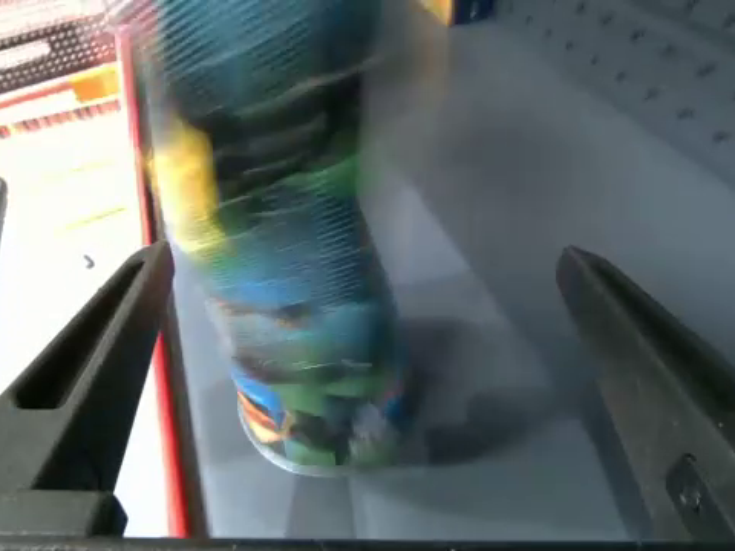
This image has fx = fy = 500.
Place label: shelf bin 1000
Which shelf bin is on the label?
Bin 1000
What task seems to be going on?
The gripper seems to be picking up or placing a colourful cylindrical container on a grey surface.
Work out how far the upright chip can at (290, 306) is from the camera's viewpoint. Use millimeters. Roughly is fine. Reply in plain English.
About 112 mm.
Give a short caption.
Colourful cylinder between dark gripper jaws
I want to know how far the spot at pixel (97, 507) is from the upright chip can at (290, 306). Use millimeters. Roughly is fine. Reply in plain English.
Looks like 59 mm.
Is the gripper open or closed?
The gripper is open, with its jaws spread wide apart.
